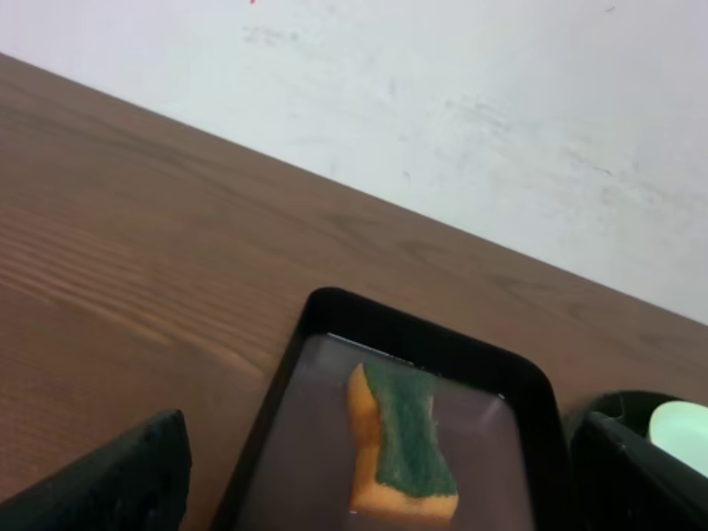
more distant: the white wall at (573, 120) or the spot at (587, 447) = the white wall at (573, 120)
